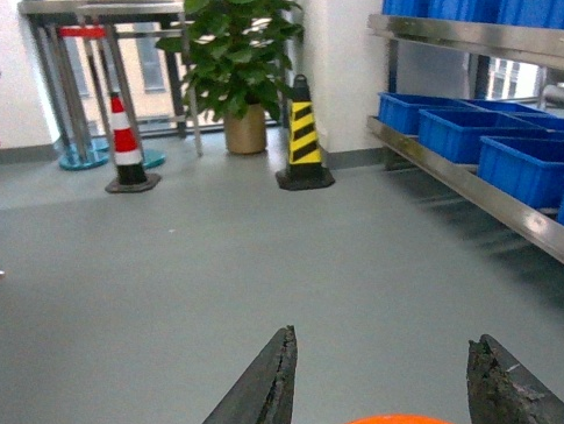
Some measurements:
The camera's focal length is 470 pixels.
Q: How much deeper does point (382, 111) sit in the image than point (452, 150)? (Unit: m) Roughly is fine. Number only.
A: 0.7
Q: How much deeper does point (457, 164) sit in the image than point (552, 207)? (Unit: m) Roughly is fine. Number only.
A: 0.4
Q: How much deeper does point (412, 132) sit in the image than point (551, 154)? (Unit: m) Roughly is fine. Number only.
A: 0.5
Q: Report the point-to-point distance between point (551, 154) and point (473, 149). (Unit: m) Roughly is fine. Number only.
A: 0.3
